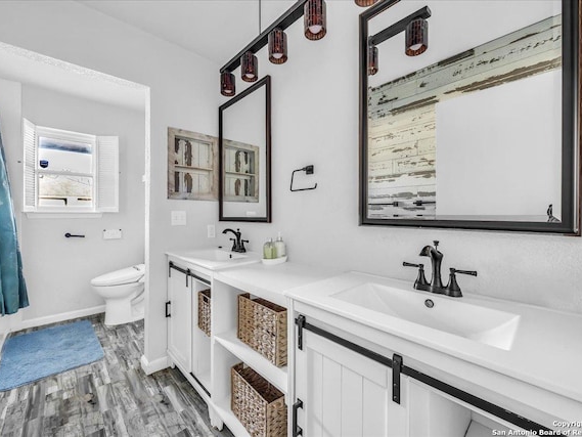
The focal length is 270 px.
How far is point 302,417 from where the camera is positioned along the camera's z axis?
1.02 m

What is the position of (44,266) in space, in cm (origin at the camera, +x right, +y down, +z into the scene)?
(-261, 51, 280)

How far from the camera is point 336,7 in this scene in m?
1.52

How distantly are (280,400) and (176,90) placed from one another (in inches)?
89.1

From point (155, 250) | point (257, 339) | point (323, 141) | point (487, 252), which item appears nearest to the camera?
point (487, 252)

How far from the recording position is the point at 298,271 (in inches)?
59.1

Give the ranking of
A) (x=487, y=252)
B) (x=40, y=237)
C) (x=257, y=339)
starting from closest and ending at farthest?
(x=487, y=252) < (x=257, y=339) < (x=40, y=237)

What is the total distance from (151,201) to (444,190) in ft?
6.31

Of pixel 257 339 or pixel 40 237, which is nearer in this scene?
pixel 257 339

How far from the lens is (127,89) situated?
279 cm

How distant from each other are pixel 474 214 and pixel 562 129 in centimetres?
35

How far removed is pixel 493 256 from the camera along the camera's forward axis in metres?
1.03

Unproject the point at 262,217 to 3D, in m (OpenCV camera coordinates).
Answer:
(-0.21, -0.01, 2.00)

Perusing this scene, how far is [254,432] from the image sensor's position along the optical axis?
128 centimetres

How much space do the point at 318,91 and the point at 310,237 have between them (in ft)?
2.87

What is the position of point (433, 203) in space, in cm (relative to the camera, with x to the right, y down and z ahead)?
(60, -6, 117)

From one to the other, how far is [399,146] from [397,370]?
94cm

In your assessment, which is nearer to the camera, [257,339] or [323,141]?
[257,339]

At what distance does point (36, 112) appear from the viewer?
2755 millimetres

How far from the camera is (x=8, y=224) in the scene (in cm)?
217

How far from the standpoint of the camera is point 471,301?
98cm

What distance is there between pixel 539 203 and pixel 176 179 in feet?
7.11

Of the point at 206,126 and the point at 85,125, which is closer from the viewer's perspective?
the point at 206,126
